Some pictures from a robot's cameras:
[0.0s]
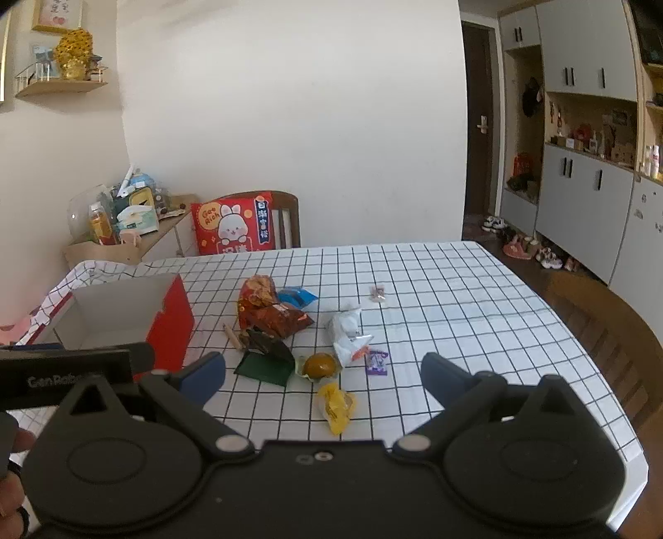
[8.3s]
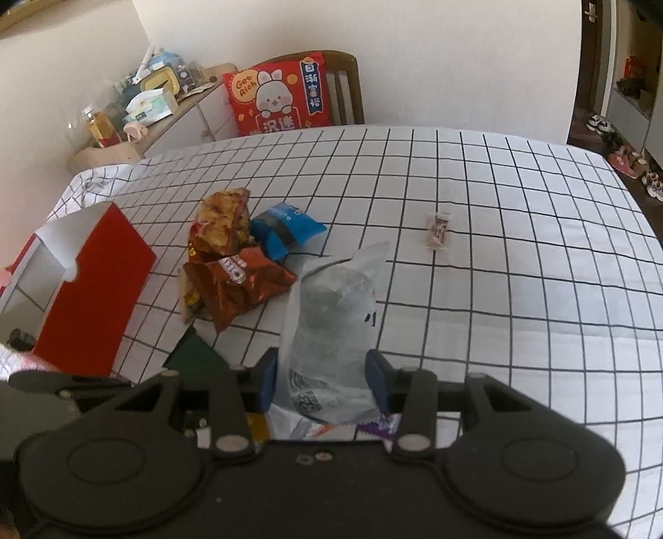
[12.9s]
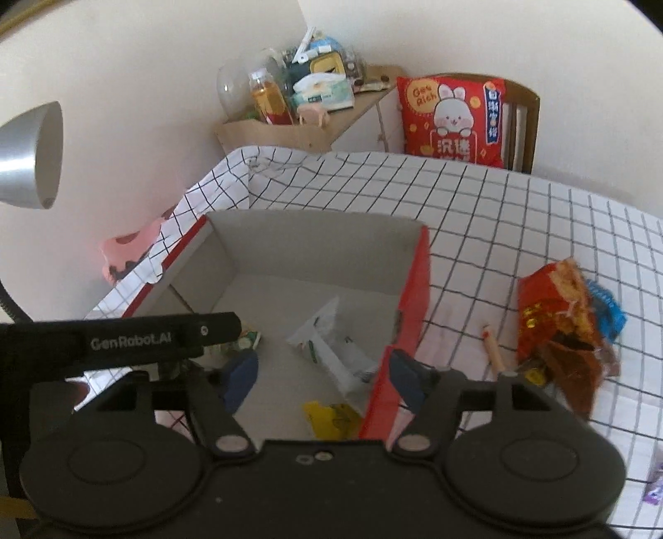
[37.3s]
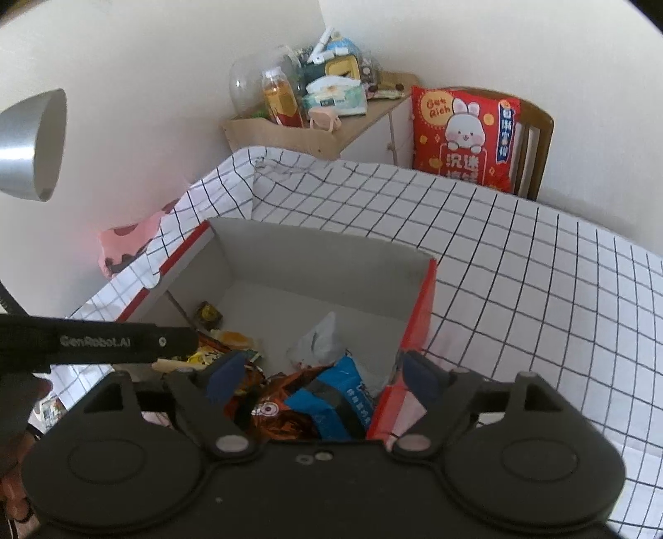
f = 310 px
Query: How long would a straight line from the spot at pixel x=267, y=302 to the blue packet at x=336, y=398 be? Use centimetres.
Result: 20.2
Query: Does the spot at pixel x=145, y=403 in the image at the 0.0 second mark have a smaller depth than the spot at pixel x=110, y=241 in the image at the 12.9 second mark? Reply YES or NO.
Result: YES
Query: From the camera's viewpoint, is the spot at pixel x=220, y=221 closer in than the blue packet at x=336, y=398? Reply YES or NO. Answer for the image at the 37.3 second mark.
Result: NO
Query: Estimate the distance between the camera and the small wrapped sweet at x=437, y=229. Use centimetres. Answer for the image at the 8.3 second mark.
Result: 29.4
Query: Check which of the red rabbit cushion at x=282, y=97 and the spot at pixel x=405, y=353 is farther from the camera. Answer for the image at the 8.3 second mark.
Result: red rabbit cushion at x=282, y=97
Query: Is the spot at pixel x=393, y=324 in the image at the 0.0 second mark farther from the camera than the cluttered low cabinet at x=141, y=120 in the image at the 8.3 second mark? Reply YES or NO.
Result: NO
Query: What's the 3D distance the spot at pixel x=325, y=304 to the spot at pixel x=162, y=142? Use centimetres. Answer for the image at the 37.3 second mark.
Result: 57.0
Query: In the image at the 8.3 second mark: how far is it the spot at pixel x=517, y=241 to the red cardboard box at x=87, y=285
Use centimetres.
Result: 46.2
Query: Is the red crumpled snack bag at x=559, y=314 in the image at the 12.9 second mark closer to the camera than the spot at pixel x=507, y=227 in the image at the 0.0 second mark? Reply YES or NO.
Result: YES
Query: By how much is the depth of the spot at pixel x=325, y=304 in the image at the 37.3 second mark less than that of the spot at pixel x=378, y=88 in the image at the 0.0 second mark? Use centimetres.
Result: 74.7
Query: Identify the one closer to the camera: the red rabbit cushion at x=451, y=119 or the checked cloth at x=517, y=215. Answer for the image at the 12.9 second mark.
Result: checked cloth
